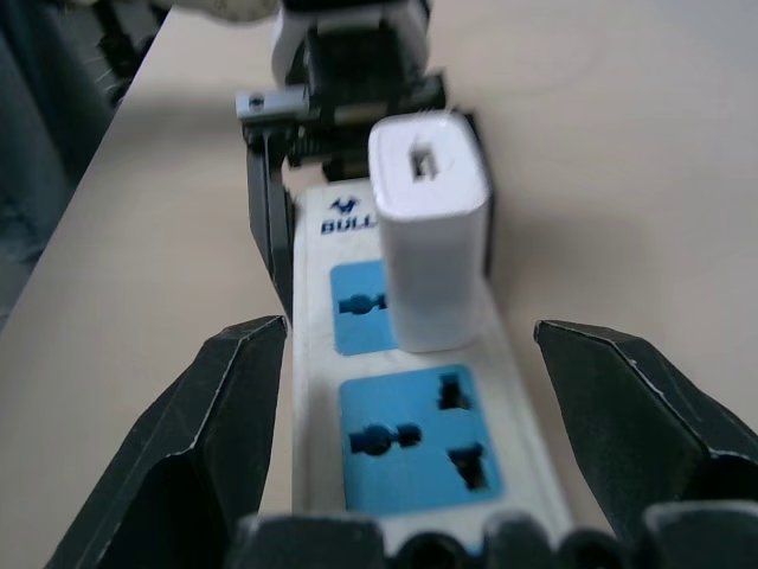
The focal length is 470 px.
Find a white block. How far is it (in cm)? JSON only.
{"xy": [429, 225], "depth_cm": 9.5}
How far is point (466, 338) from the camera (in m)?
0.12
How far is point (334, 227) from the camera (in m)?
0.15
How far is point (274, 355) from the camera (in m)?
0.09
